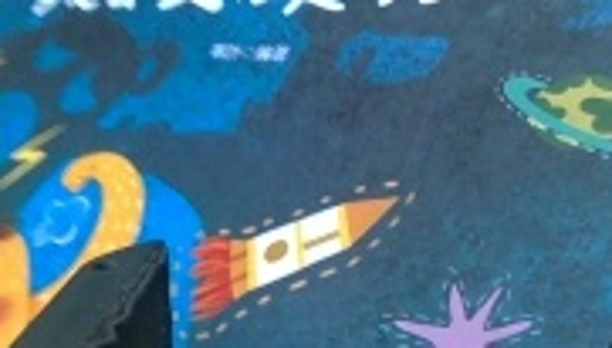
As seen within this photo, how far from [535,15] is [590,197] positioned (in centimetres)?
5.4

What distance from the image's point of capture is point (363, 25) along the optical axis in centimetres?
17.2

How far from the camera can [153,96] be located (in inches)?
7.31

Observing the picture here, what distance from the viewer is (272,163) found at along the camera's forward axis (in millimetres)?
155

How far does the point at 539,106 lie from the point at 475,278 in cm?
3.8

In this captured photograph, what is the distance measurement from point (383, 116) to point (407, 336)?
5.6cm

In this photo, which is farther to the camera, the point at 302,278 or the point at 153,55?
the point at 153,55

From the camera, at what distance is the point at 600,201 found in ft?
0.348

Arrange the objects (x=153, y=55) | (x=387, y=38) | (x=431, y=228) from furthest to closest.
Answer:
(x=153, y=55) > (x=387, y=38) > (x=431, y=228)

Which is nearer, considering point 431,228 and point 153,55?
point 431,228

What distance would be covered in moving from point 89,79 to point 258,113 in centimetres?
5.8

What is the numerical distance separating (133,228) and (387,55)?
6.7cm

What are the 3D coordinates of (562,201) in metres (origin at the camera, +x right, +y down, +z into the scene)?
(0.039, 0.004, 0.110)

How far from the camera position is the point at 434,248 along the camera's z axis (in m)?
0.116

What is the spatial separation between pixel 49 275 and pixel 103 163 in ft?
0.100

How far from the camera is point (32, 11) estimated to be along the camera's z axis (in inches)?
9.16

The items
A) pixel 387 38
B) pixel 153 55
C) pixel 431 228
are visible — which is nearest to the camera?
pixel 431 228

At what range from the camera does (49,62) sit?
0.213 metres

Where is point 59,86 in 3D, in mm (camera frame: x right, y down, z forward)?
(-66, -23, 204)

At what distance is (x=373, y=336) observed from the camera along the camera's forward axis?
108 millimetres

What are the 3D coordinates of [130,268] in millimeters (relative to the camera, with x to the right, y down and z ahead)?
(-22, 12, 92)

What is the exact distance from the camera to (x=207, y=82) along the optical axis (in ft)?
0.593

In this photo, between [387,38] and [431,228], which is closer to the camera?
[431,228]
